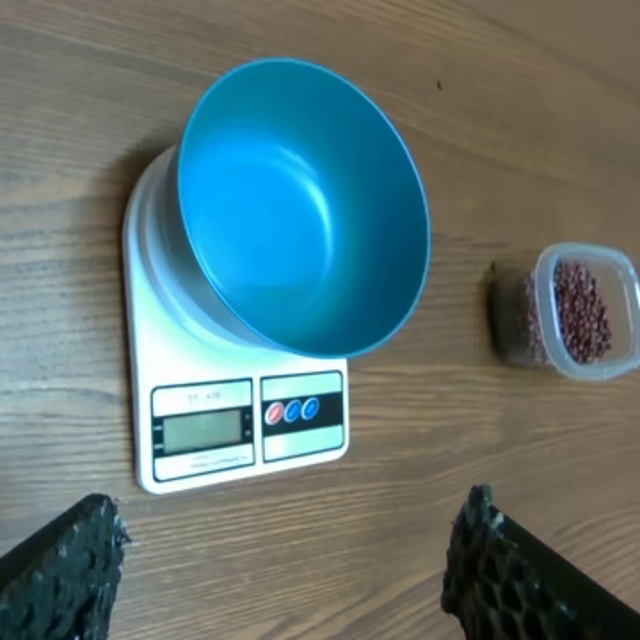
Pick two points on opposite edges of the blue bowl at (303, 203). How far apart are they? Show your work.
Actual size ≈ 16.5 cm
Edges: (238, 67), (369, 349)
Size in the image = √((369 - 238)² + (349 - 67)²) = 311 px
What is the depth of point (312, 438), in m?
0.391
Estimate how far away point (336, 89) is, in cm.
33.6
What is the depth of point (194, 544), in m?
0.351
